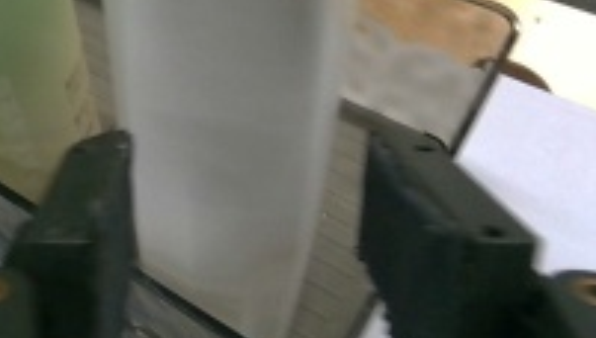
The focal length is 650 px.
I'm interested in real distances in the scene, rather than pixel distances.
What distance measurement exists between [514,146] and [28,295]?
0.867 ft

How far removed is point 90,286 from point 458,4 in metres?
0.21

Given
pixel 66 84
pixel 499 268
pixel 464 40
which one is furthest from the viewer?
pixel 464 40

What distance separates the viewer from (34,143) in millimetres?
212

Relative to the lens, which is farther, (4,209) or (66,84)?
(66,84)

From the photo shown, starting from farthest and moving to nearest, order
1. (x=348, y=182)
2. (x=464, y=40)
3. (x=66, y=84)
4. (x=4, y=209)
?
(x=348, y=182) → (x=464, y=40) → (x=66, y=84) → (x=4, y=209)

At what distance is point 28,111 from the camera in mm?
200

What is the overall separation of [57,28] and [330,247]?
0.13 m

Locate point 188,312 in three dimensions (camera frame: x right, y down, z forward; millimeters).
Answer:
(-28, 36, 161)

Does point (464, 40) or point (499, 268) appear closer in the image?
point (499, 268)

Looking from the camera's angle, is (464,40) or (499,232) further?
(464,40)

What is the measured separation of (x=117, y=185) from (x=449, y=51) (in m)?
0.20

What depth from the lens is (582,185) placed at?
0.29 meters

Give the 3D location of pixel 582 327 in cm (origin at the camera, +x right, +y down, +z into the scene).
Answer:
(2.8, 1.6, 7.0)

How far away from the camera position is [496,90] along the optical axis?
320 mm

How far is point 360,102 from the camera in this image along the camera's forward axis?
0.992 feet

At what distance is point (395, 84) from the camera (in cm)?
28.5

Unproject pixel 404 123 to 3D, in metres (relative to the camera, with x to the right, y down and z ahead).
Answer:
(0.046, -0.021, 0.298)

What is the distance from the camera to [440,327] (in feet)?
0.27

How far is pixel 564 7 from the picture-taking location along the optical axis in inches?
15.41

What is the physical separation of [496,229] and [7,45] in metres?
0.15

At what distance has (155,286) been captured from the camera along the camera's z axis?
0.534ft
